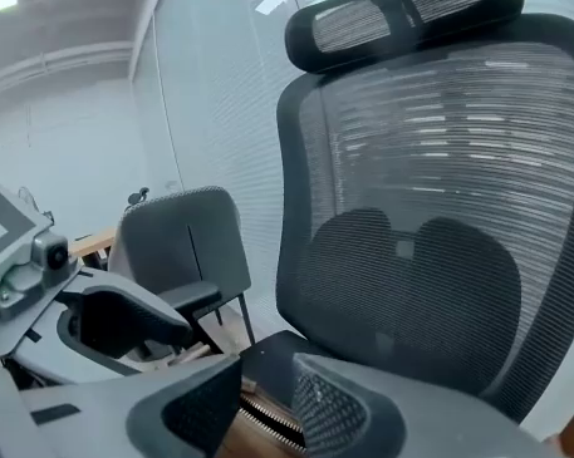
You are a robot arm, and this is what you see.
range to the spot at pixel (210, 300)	12.2 in.
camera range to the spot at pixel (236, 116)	25.9 in.
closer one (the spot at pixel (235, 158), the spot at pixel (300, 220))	The spot at pixel (300, 220).
